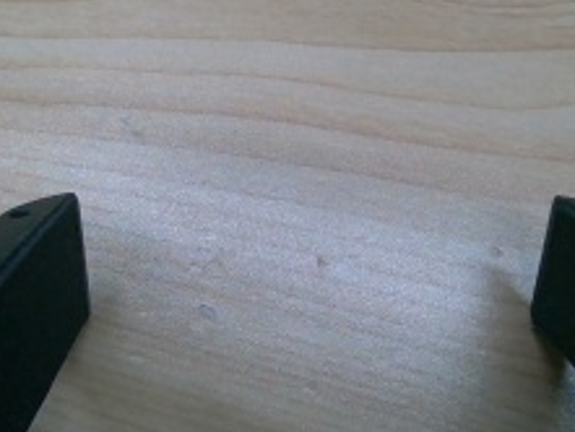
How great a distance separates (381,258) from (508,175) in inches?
1.31

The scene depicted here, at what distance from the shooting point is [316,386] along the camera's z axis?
9.7cm

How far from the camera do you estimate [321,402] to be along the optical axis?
3.76 inches

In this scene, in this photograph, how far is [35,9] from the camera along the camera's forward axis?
13.2cm

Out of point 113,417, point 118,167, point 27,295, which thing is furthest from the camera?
point 118,167

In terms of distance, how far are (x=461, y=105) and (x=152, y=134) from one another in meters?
0.07

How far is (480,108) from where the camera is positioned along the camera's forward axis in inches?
4.89

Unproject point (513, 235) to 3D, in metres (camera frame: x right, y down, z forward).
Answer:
(0.044, 0.004, 0.111)

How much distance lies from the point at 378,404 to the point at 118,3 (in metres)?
0.11

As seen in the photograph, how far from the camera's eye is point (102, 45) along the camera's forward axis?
12.8 cm

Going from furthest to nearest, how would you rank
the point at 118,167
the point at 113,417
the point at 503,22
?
1. the point at 503,22
2. the point at 118,167
3. the point at 113,417

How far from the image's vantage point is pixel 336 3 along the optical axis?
13.6 centimetres

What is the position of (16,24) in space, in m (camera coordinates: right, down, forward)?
(-0.064, -0.045, 0.129)

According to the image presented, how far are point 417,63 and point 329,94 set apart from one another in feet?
0.07

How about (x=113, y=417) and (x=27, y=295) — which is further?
(x=113, y=417)

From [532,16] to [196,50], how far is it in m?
0.08

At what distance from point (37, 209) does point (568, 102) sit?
0.363 ft

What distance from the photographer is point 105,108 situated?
4.72 inches

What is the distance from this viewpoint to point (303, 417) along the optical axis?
0.309 feet

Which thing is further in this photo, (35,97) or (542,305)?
(35,97)

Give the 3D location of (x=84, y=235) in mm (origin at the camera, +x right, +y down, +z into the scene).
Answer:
(-39, 4, 108)

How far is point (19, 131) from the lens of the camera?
0.12 m

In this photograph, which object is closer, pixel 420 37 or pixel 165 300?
pixel 165 300
